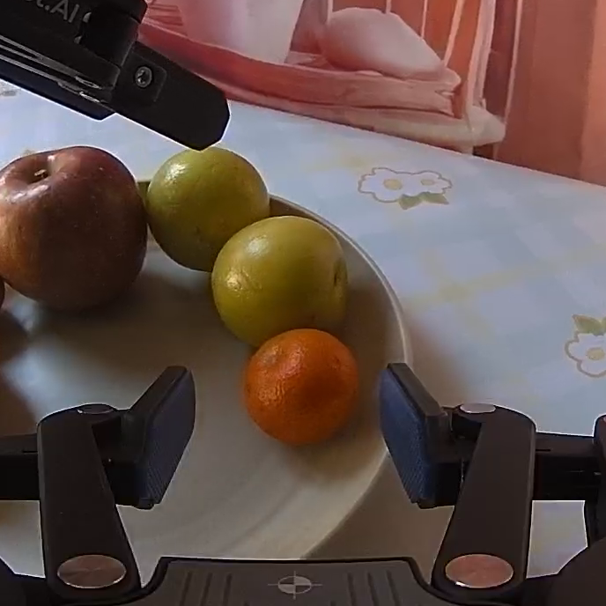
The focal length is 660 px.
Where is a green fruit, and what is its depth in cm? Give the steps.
Position in the image: (280, 275)
Endpoints: (211, 292), (346, 266)
Apparent size = √((346 - 211)² + (292 - 266)²) = 137 px
Actual size ≈ 4.6 cm
Depth = focal length × actual size / apparent size = 660 × 4.6 / 137 = 22.2 cm
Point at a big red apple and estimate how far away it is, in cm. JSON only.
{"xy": [60, 215], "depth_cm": 21.7}
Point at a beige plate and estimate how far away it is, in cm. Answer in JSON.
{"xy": [246, 497], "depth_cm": 18.2}
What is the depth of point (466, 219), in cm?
29.6
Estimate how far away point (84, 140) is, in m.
0.372
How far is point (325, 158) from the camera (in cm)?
34.6
